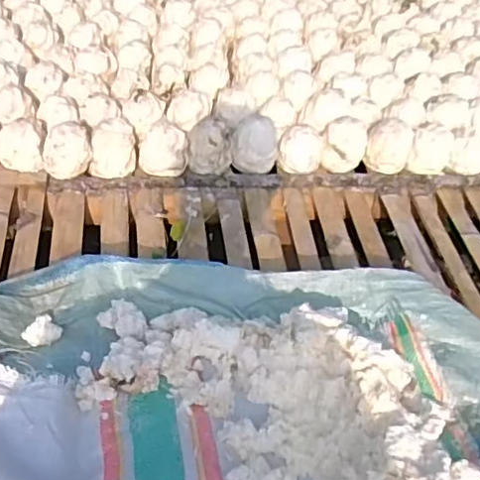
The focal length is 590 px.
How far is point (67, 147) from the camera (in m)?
0.98
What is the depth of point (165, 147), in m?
1.03
